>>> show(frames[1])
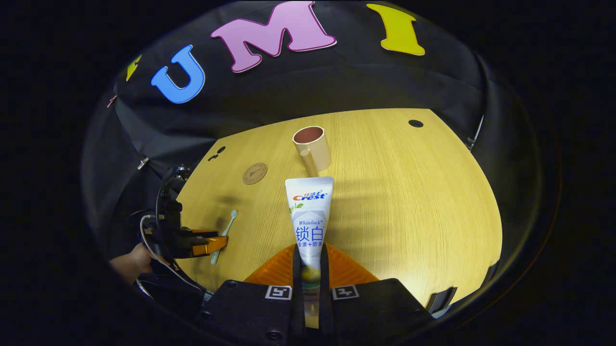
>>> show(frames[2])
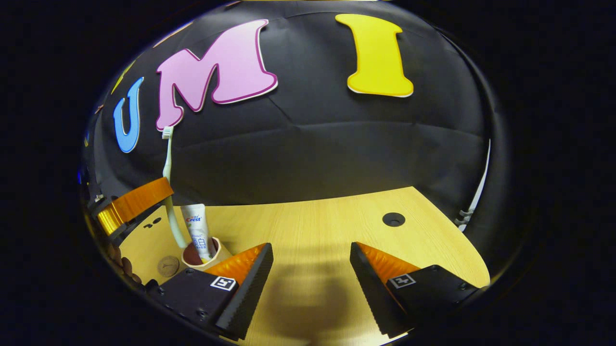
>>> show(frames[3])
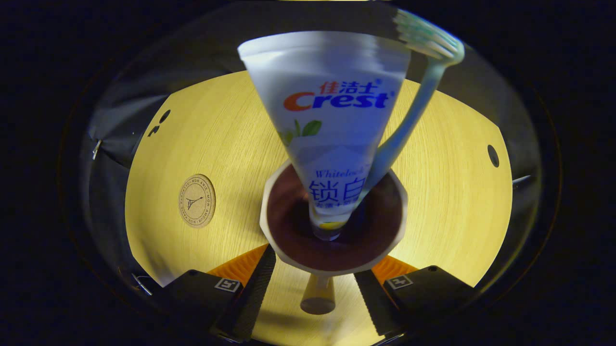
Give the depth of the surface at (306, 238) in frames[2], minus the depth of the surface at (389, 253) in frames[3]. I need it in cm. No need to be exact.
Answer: 16
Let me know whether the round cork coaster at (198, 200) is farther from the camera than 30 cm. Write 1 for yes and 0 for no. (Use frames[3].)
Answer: 0
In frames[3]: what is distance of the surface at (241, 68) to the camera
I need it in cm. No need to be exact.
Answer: 26
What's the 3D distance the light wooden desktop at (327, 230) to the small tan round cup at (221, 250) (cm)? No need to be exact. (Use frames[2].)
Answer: 22
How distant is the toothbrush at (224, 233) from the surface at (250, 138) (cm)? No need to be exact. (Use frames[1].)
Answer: 52
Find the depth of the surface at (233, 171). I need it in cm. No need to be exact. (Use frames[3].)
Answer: 19
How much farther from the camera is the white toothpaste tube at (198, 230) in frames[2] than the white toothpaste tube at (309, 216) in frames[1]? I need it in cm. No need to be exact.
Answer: 4
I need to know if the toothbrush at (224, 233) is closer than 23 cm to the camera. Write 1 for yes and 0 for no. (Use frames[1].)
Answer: 0
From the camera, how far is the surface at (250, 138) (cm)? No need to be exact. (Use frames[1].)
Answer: 68
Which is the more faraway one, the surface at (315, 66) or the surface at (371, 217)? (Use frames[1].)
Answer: surface at (315, 66)
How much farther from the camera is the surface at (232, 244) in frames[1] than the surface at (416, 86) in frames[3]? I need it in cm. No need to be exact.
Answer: 10
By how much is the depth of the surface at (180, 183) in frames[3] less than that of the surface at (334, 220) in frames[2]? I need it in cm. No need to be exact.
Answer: 15
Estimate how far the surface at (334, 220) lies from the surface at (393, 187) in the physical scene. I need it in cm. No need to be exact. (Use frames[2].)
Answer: 22
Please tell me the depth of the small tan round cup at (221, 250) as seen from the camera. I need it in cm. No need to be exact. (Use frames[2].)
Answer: 18
